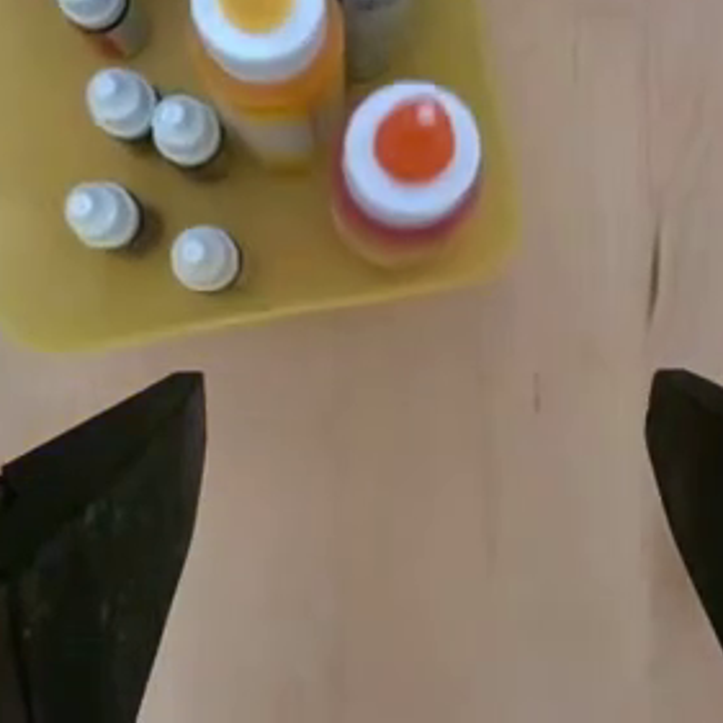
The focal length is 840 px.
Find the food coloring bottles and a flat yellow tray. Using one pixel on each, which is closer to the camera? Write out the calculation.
Food coloring bottles: pixel (127, 106), depth ≈ 22.2 cm
Flat yellow tray: pixel (19, 181), depth ≈ 25.9 cm
Depths: 22.2 < 25.9
Closer: food coloring bottles
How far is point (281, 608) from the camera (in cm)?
25.1
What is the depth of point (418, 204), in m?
0.173
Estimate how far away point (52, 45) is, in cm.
26.3
